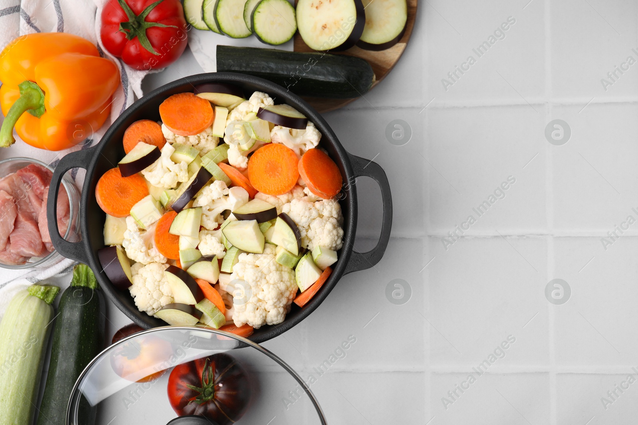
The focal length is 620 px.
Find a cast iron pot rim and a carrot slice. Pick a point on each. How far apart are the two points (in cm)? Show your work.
Cast iron pot rim: at (277, 99), depth ~ 59.4 cm
Carrot slice: at (186, 114), depth ~ 57.7 cm
Gap in the image plane ~ 8.5 cm
Depth gap = 59.4 - 57.7 = 1.7 cm
Distance = sqrt(gap in the image plane**2 + depth gap**2) = sqrt(8.5**2 + 1.7**2) = 8.7 cm
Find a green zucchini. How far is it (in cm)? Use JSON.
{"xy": [301, 71], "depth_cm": 60.0}
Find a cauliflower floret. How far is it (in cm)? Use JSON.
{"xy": [262, 289], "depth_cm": 55.6}
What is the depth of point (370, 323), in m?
0.649
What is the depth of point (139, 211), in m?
0.570
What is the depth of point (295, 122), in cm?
56.3
